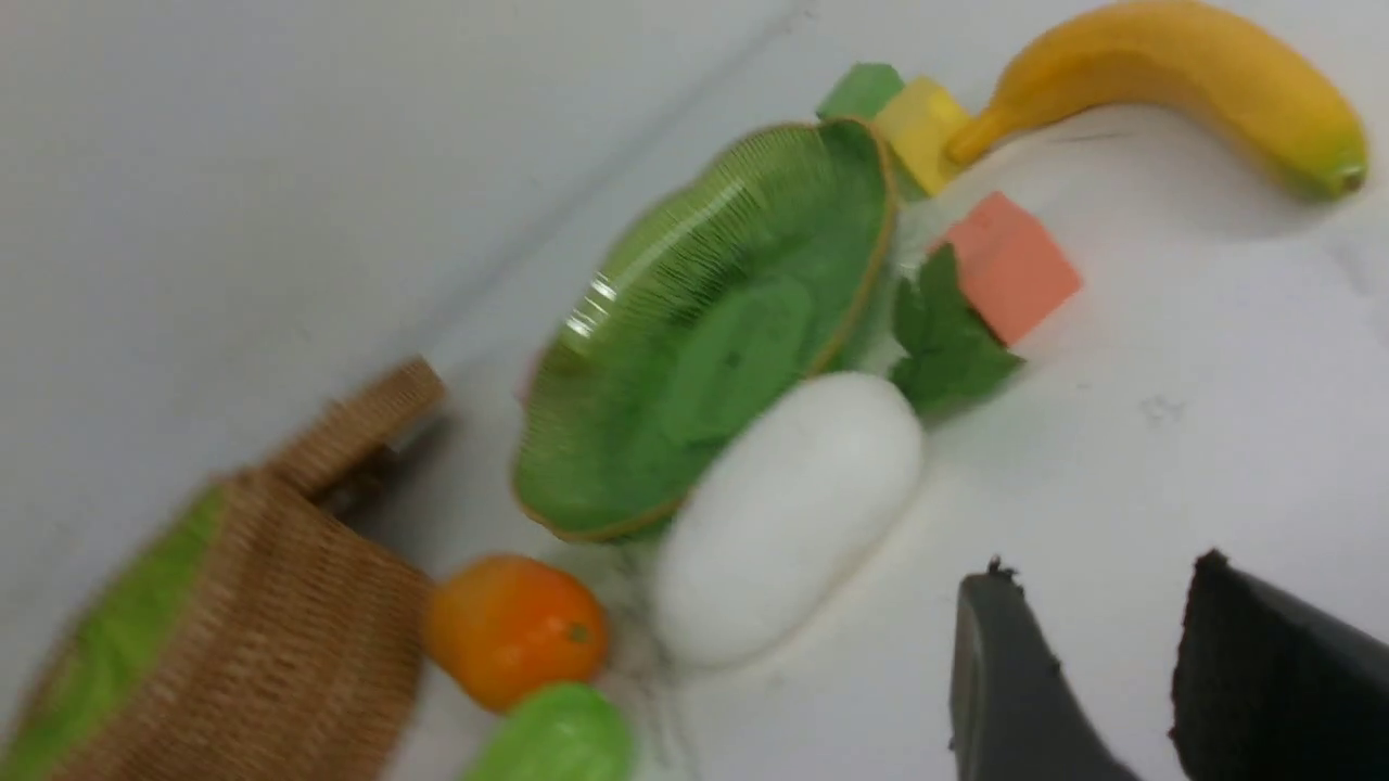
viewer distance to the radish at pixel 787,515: 34.1 cm
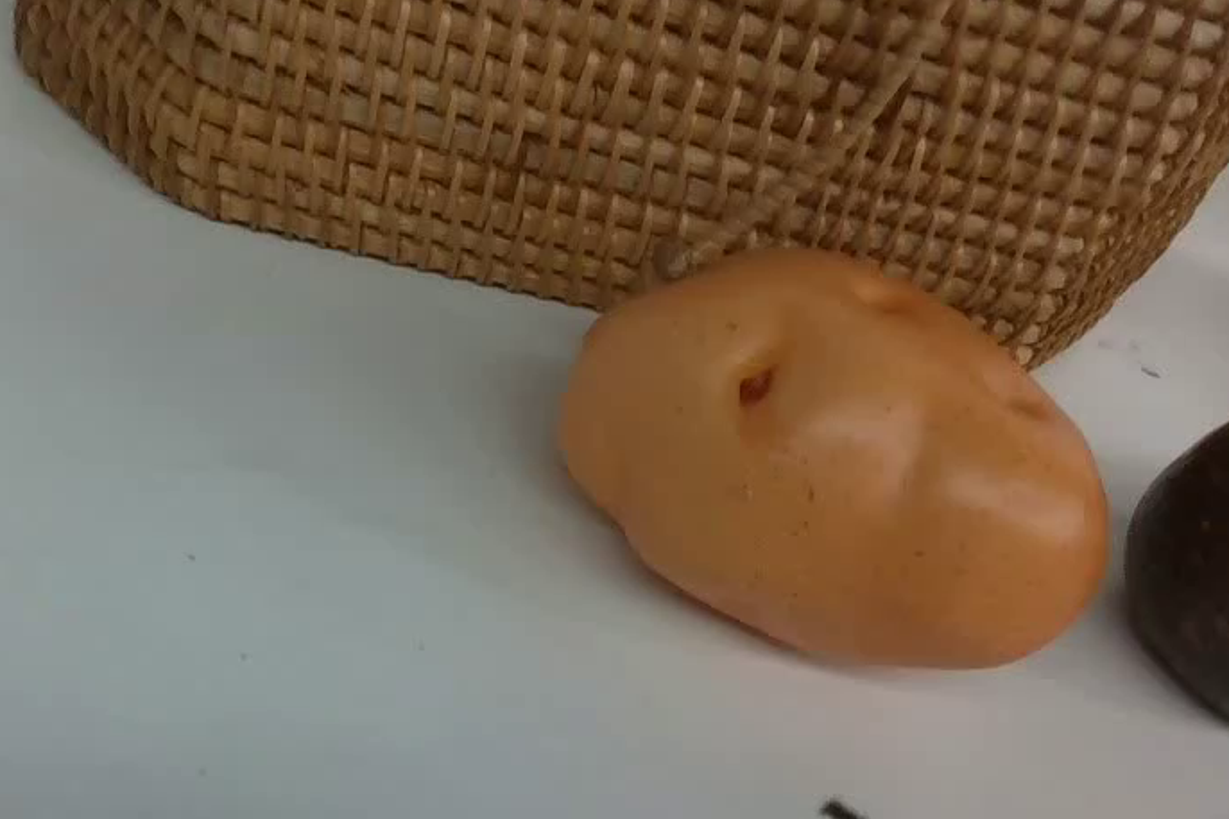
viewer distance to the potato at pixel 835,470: 24.6 cm
